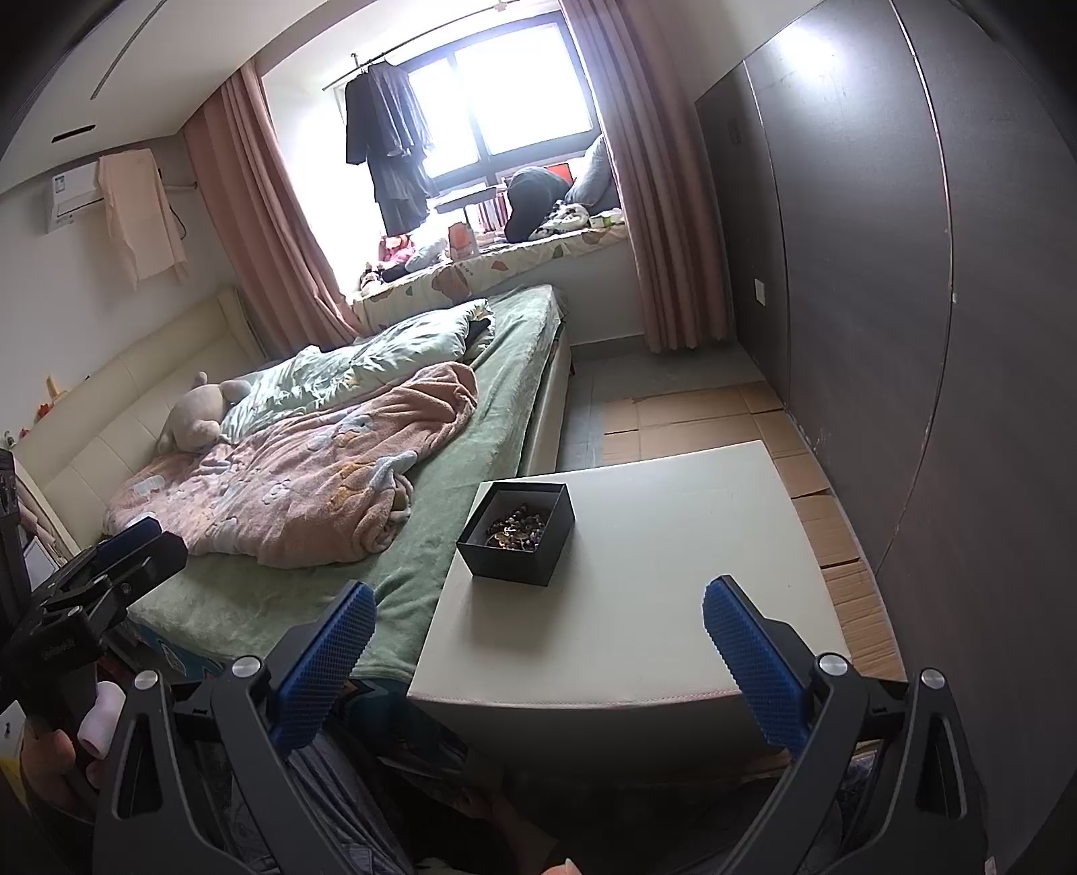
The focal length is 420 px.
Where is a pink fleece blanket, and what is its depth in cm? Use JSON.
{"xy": [311, 490], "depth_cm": 65.1}
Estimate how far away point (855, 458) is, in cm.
80.5
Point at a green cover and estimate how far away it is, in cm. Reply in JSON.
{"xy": [226, 609], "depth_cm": 56.3}
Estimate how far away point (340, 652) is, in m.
0.091
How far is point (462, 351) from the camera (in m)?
1.127
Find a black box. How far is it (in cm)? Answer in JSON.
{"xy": [522, 566], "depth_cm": 46.1}
